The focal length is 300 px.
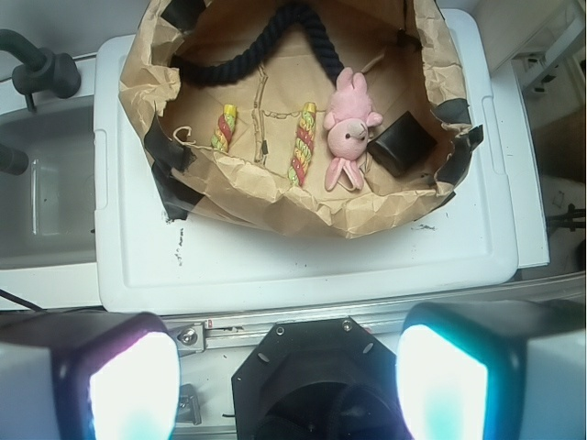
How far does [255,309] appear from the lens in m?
0.298

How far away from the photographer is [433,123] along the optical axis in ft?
0.906

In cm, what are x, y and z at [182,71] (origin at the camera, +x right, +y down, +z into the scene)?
(-9.9, -15.9, 30.6)

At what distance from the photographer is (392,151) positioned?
0.275m

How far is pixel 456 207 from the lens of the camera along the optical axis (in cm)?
30.1

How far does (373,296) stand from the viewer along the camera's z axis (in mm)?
296

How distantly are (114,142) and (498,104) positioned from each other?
416 millimetres

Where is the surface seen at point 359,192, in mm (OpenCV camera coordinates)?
(79, -31, 296)

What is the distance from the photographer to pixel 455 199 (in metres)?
0.302

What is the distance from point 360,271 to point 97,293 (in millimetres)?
271

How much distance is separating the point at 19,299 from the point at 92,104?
0.749 ft

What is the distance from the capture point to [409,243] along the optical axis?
299 millimetres

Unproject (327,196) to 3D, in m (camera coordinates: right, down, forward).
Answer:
(0.049, -0.028, 0.302)

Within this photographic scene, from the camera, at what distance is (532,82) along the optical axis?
1.018ft

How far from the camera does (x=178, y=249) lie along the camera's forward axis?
30.4 centimetres

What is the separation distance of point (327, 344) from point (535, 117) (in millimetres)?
332

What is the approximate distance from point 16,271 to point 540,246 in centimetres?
56.6

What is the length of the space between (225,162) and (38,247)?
0.871ft
